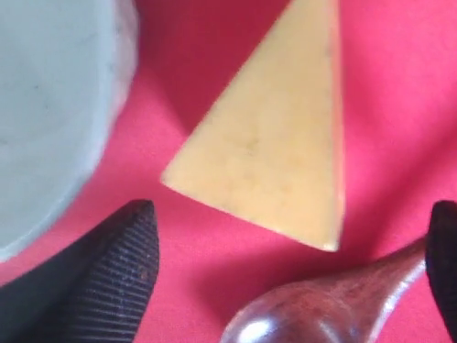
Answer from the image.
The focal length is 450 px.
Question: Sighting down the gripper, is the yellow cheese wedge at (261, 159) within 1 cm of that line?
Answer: Nope.

